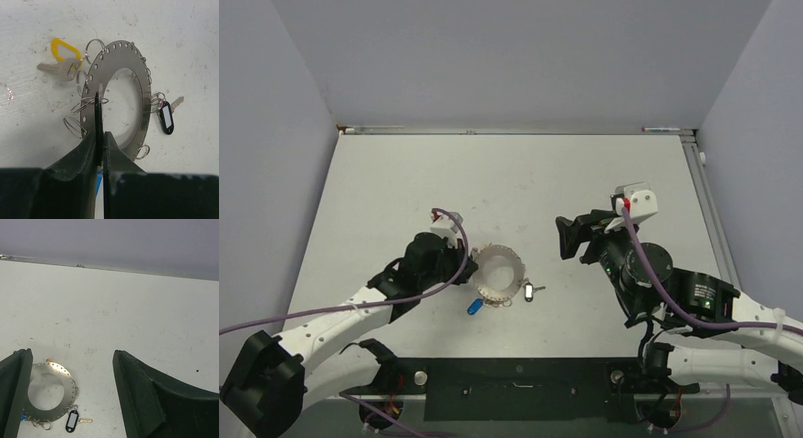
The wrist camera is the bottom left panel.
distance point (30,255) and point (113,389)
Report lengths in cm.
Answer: approx. 69.1 cm
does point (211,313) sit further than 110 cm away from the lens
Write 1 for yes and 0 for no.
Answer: 0
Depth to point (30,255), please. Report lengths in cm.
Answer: approx. 83.9 cm
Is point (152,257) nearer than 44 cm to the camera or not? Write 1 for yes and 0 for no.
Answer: 0
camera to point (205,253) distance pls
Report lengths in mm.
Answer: approx. 685 mm
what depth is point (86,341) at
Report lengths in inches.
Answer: approx. 22.8 in
